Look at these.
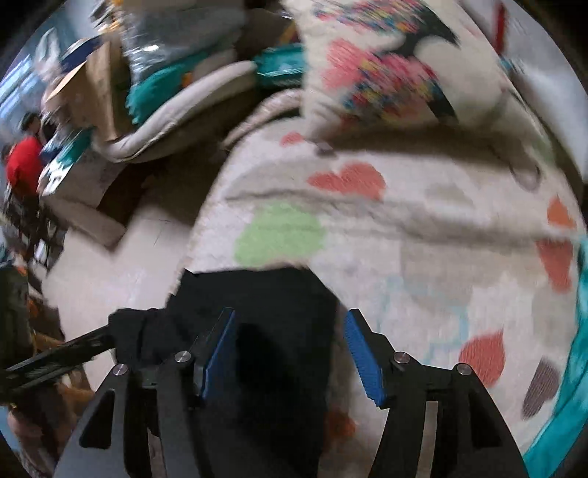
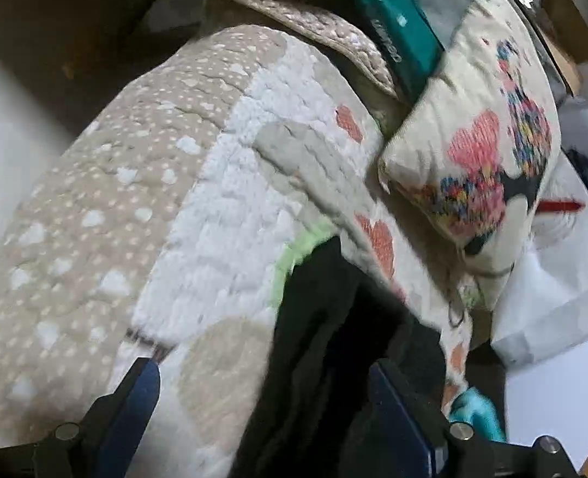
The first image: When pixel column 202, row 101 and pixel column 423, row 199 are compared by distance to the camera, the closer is pixel column 423, row 199.
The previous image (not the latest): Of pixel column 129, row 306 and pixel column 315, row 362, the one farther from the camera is pixel column 129, row 306.
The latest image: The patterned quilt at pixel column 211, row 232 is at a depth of 18.0 cm.
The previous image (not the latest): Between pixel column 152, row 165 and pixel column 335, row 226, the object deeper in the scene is pixel column 152, row 165.
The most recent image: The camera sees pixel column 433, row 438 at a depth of 6.8 cm.
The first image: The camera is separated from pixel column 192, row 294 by 19.2 cm.
